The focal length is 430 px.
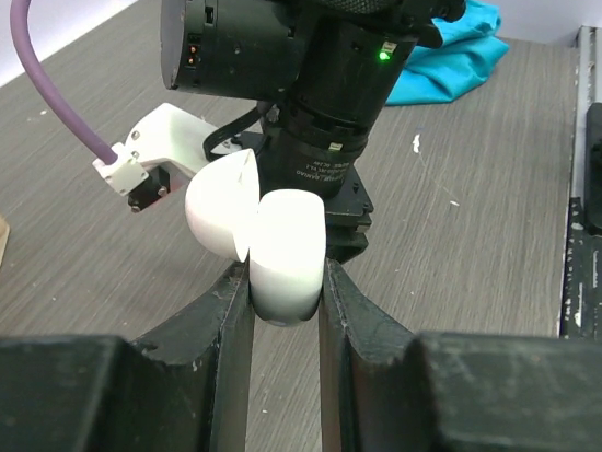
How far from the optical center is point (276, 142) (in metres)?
0.240

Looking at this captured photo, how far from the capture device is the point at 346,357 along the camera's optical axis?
71mm

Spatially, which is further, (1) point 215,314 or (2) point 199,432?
(1) point 215,314

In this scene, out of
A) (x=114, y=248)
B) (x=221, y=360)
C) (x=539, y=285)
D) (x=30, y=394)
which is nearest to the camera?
(x=30, y=394)

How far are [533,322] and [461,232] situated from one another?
0.306 feet

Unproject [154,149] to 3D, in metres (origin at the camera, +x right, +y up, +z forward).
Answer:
(-0.079, 0.041, 0.228)

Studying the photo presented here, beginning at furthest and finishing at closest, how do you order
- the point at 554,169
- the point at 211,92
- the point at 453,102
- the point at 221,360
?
the point at 453,102 → the point at 554,169 → the point at 211,92 → the point at 221,360

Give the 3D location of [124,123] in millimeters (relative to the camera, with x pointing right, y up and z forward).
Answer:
(-212, 123, 504)

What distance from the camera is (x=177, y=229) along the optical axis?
394mm

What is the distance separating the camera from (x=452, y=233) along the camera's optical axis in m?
0.381

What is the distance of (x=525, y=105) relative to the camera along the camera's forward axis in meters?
0.501

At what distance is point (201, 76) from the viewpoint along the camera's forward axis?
0.175m

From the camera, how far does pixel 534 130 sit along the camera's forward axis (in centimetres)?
47.0

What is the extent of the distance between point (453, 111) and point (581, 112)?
5.62 inches

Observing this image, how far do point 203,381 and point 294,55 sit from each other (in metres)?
0.155

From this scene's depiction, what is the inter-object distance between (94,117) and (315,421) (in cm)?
43.5

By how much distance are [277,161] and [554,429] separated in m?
0.222

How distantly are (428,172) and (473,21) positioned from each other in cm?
22.3

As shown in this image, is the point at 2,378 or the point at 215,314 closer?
the point at 2,378

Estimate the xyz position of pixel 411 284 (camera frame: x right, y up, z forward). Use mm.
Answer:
(88, -47, 349)

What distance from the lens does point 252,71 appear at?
0.595 ft

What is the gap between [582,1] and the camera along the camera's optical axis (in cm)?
60.0

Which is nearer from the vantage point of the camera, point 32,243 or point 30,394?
point 30,394
